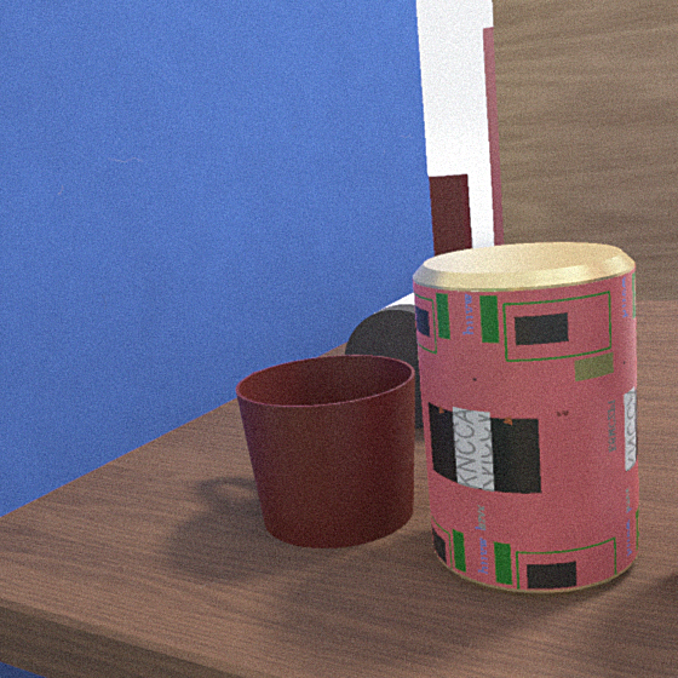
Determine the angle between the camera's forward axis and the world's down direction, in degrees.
77
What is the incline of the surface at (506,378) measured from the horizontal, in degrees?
90
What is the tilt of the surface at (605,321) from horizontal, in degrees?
90
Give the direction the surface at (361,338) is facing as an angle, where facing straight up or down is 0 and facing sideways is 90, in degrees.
90
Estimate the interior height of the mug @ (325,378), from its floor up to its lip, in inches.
2
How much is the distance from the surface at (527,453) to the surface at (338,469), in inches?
3
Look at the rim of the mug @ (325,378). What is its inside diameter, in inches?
3
